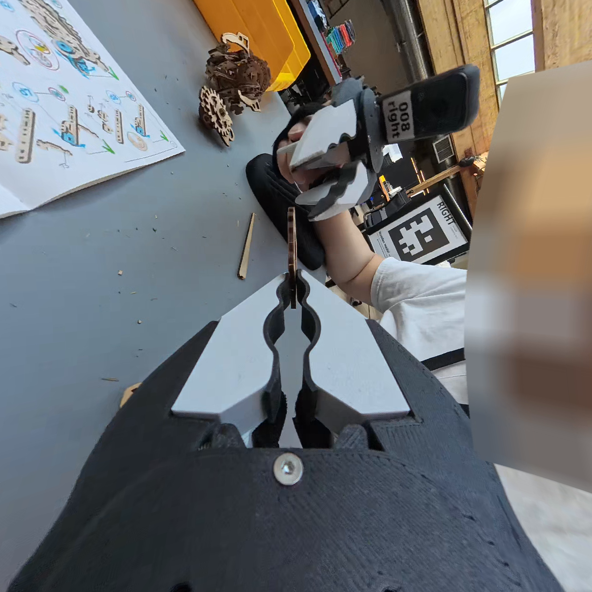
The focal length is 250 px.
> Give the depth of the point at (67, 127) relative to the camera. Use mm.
148 mm.
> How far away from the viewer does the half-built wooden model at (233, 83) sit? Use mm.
335 mm.
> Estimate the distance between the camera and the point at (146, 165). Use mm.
193 mm.
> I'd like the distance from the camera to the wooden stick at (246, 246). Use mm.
264 mm.
